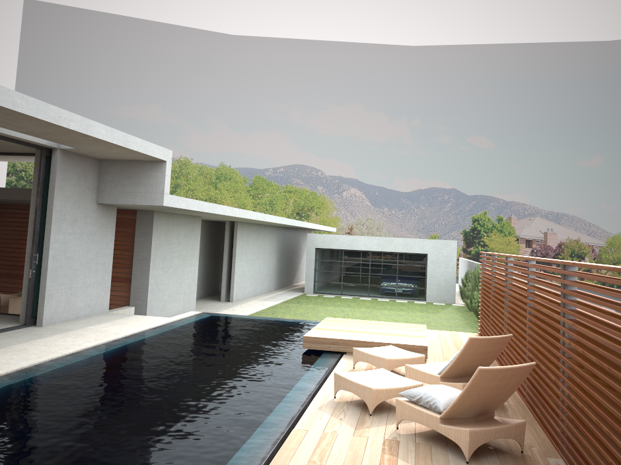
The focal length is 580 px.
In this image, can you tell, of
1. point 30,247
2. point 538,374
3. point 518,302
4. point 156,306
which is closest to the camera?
point 538,374

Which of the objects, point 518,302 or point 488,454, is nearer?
point 488,454

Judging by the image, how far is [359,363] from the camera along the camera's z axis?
354 inches

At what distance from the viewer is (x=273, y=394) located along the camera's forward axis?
6975mm

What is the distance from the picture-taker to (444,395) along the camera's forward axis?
18.5 ft

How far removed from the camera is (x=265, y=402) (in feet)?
21.9

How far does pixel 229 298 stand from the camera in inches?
882

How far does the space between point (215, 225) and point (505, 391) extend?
19.2 meters

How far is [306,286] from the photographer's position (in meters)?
27.3

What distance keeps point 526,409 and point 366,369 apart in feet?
7.84

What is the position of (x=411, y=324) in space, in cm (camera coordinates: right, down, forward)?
(200, 181, 1169)

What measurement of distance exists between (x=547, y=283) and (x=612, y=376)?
2.19 metres

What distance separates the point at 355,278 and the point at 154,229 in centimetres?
1373

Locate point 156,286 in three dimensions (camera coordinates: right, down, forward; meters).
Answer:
(-3.98, 1.39, 15.28)

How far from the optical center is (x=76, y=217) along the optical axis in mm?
11476

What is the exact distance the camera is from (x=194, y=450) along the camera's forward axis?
5.11m

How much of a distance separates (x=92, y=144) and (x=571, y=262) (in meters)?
8.05

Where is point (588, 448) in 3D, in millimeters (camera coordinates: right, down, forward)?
(2092, 1616, 4531)

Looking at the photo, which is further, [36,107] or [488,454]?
[36,107]

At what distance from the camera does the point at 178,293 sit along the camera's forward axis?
658 inches

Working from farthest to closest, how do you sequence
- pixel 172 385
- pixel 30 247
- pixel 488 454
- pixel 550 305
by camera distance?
1. pixel 30 247
2. pixel 172 385
3. pixel 550 305
4. pixel 488 454

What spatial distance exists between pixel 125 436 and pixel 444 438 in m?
2.94

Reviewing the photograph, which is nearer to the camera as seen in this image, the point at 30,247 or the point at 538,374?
the point at 538,374
